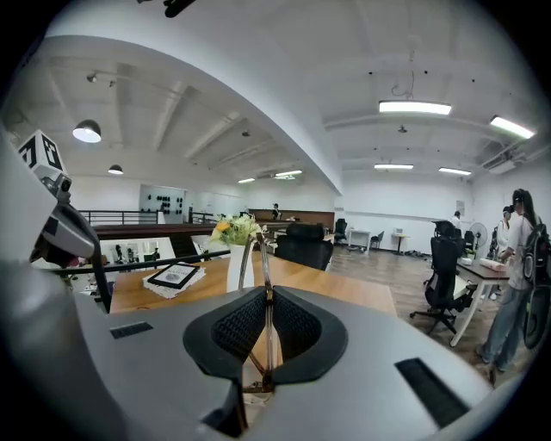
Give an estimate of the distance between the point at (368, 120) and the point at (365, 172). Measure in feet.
Approximately 9.0 feet
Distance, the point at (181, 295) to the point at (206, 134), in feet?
Approximately 15.2 feet
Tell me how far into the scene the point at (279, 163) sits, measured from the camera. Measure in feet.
Approximately 16.7 feet
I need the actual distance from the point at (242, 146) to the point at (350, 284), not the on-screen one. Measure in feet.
Approximately 15.6 feet
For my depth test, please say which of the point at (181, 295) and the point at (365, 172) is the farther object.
The point at (365, 172)
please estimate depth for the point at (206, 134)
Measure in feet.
Approximately 11.2 feet
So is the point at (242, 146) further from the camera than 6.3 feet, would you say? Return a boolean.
True
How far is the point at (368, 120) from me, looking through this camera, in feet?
Approximately 7.1 feet
